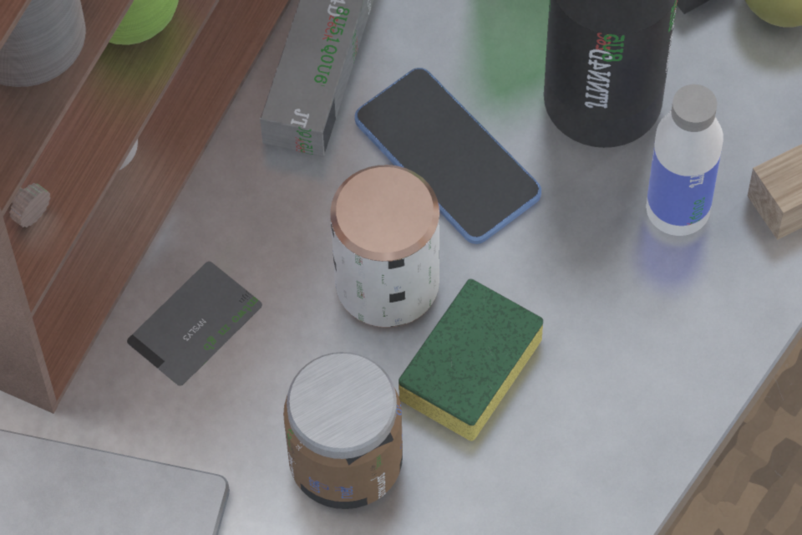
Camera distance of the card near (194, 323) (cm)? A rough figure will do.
199
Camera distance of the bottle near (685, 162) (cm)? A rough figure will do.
192
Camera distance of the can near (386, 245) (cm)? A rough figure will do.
189
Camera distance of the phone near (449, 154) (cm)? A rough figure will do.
204
